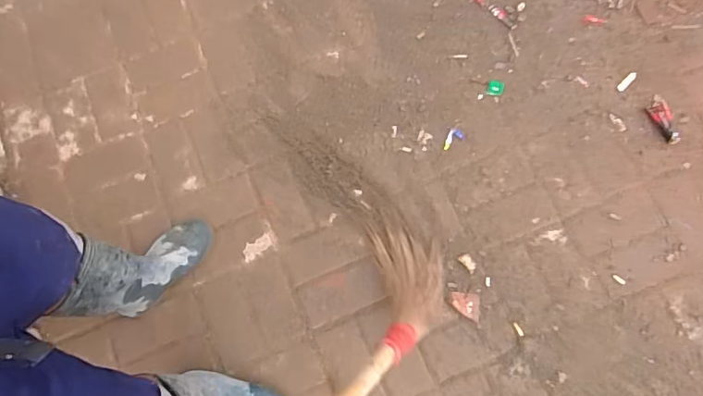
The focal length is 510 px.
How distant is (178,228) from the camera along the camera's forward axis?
1.184 m

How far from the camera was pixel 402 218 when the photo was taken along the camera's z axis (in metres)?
1.208

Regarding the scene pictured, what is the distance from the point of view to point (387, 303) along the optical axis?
1.142m

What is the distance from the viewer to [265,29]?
1387 mm

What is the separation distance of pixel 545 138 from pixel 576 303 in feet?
1.343

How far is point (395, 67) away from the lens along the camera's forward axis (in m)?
1.347

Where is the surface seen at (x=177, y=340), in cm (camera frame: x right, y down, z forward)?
(-39.6, 32.5, 116.5)

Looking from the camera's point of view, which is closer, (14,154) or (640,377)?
(640,377)

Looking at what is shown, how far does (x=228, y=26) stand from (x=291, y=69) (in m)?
0.227

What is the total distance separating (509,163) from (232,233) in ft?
2.301

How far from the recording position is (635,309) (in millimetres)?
1172

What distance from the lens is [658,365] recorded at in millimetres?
1138

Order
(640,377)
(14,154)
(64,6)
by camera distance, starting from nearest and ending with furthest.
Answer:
(640,377)
(14,154)
(64,6)

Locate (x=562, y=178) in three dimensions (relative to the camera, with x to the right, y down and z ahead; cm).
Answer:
(52.2, -4.9, 126.7)

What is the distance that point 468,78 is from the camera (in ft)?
4.374

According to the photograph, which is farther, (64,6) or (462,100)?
(64,6)

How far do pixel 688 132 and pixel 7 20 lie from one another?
1852 millimetres

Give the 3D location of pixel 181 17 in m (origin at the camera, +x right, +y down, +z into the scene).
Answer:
(-0.464, -0.495, 1.404)

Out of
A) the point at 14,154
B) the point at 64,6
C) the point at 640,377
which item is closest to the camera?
the point at 640,377

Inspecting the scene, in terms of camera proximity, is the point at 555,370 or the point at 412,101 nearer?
the point at 555,370

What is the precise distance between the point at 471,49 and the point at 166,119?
32.03 inches

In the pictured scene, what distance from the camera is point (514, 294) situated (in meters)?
1.176

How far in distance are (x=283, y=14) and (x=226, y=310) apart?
793mm
